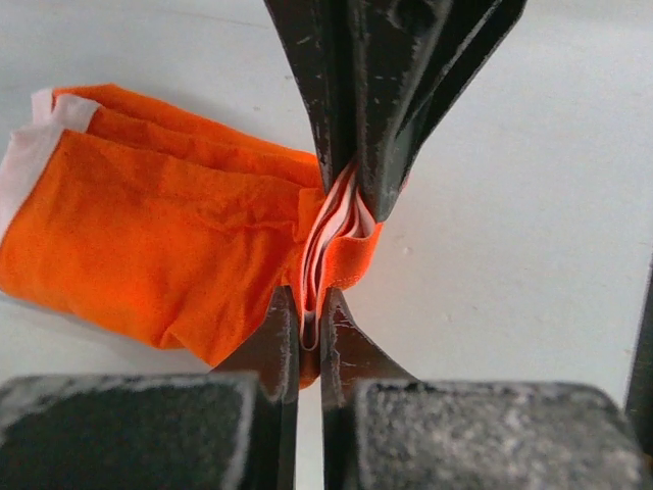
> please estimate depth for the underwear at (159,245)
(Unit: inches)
Roughly 7.2 inches.
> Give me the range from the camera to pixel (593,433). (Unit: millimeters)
Roughly 32 millimeters.
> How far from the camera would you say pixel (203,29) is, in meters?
Roughly 0.255 meters.
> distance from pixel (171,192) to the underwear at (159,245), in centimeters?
Roughly 2.4 centimeters.
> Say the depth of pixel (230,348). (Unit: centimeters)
Roughly 17.0 centimeters.
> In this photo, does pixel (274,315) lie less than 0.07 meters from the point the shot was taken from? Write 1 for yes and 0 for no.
0
